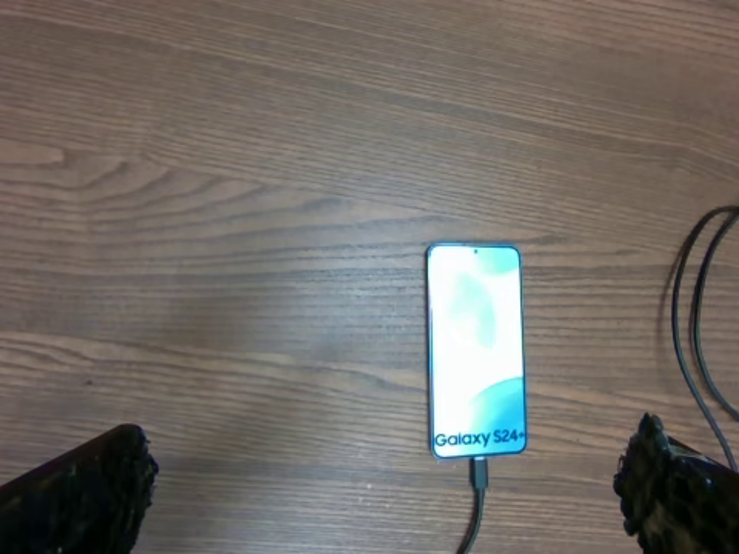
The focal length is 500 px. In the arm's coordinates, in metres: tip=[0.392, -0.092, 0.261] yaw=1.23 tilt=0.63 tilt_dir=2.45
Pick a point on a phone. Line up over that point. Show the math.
Phone: pixel (478, 393)
Where the gripper would land: (299, 373)
Error right in the image ≈ 0.130 m
Error up in the image ≈ -0.013 m
Image right, in the arm's axes = (cos(yaw), sin(yaw)) = (cos(1.23), sin(1.23)) = (0.334, 0.942)
Image up, in the arm's axes = (-sin(yaw), cos(yaw)) = (-0.942, 0.334)
Move = error right · image right + error up · image up = 0.130 · (0.334, 0.942) + (-0.013) · (-0.942, 0.334) = (0.056, 0.118) m
New position = tip + move = (0.392, -0.092) + (0.056, 0.118) = (0.448, 0.026) m
Distance to move = √(0.056² + 0.118²) = 0.131 m
Already lined up (within 0.02 m)? 0.131 ≥ 0.02, so no
